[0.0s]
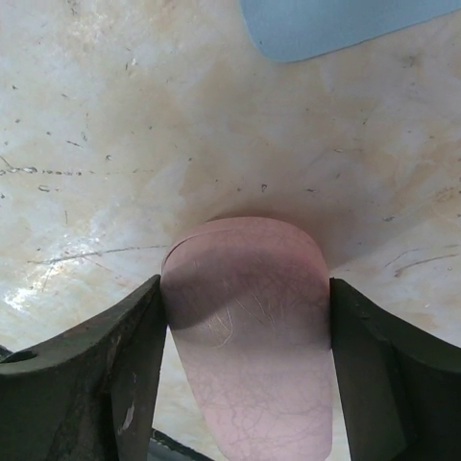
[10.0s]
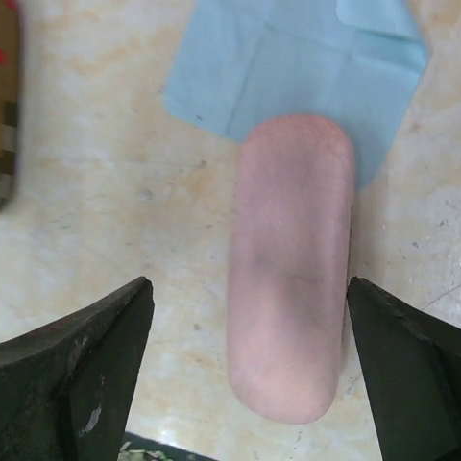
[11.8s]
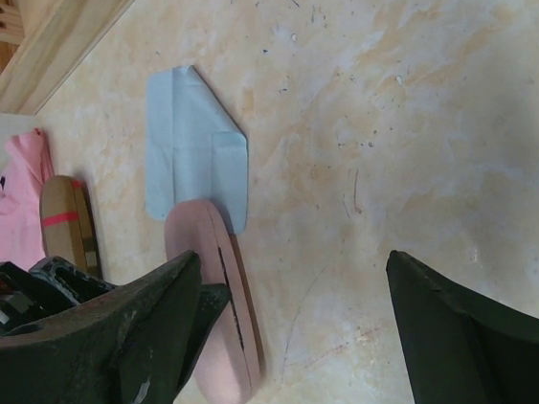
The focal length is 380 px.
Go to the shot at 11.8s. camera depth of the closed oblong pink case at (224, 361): 0.263 m.
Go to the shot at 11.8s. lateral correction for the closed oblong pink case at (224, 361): Left.
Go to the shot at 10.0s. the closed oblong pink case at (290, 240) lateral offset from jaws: 0.017 m to the right.
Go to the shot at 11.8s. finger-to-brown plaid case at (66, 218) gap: 0.365 m.
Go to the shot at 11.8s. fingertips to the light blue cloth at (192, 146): 0.206 m.
